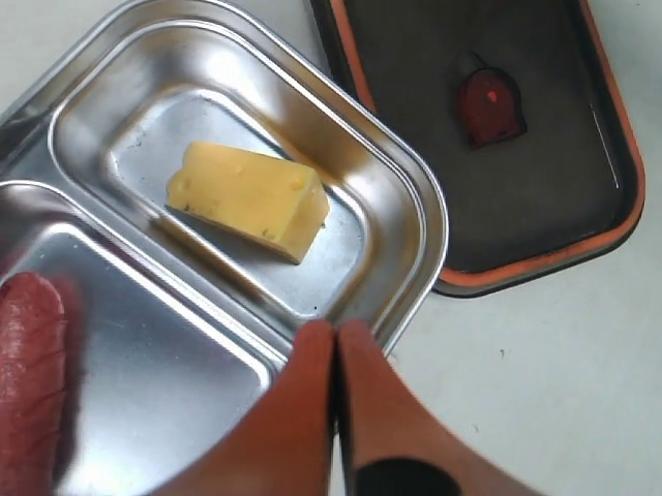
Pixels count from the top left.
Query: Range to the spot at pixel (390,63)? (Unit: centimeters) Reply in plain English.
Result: The camera depth at the spot at pixel (390,63) is 26.6 cm.
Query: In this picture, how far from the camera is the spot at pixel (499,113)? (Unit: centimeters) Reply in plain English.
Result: The spot at pixel (499,113) appears at a camera distance of 27.3 cm.
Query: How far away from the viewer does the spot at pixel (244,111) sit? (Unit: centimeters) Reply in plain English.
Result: The spot at pixel (244,111) is at a depth of 24.2 cm.
